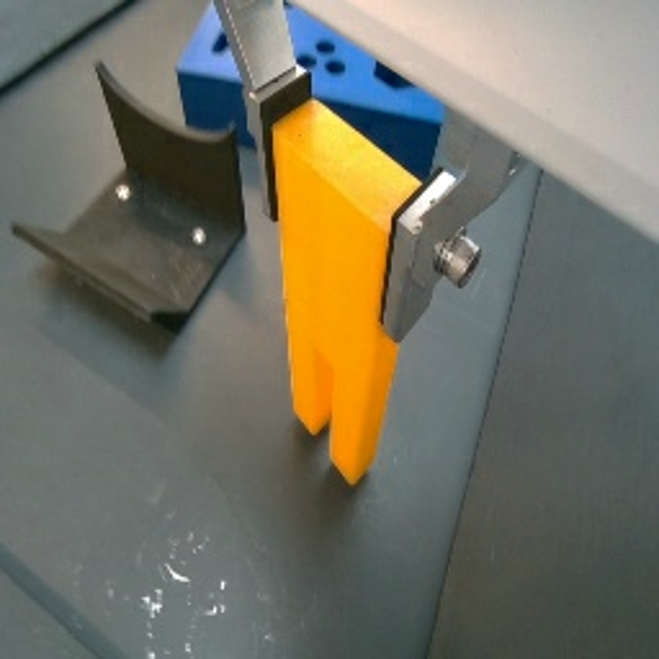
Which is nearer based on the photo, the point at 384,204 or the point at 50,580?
the point at 384,204

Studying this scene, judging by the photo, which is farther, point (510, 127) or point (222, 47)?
point (222, 47)

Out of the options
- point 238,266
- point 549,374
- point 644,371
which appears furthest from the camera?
point 238,266

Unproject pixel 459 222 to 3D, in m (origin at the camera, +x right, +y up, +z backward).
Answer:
(0.037, 0.021, -0.107)

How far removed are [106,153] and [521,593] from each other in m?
0.400

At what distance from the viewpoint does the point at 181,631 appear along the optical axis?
0.206m

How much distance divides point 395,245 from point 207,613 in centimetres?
18.1

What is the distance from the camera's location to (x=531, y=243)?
322mm

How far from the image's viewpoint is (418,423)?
0.863 feet

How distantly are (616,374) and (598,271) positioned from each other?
2.77 inches

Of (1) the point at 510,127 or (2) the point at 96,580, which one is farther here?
(2) the point at 96,580

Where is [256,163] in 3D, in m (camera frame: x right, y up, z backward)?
(-0.060, 0.114, -0.367)

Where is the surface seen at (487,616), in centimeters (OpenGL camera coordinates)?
(7.9, -10.3, -18.9)

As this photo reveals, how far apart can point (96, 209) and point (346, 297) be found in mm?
264

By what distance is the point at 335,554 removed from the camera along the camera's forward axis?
226 millimetres

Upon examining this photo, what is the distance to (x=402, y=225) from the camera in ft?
0.365

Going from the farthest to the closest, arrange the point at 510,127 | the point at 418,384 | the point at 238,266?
1. the point at 238,266
2. the point at 418,384
3. the point at 510,127

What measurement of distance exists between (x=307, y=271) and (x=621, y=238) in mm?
228

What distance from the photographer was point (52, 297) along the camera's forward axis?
0.959 ft

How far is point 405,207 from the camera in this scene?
0.114 m

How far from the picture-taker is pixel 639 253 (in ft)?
0.805

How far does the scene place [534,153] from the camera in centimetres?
6.8

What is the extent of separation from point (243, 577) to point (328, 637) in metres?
0.051
